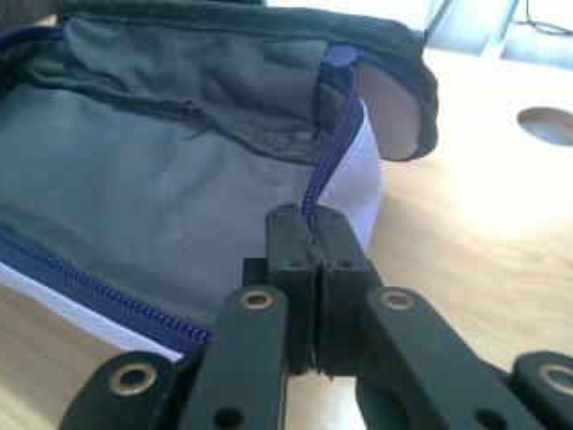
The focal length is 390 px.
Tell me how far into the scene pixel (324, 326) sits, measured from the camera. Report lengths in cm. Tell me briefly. About 7.8 centimeters.
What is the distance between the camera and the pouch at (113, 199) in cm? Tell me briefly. Looks like 15.0 centimeters.
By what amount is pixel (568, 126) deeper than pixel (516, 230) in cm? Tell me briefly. Depth difference is 7.7 centimeters.
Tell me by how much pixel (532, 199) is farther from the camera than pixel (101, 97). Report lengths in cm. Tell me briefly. Roughly 4.9 centimeters farther from the camera.
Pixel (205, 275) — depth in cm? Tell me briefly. I'd estimate 11.7 centimeters.
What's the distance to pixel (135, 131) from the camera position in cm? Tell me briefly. Looks like 17.9 centimeters.
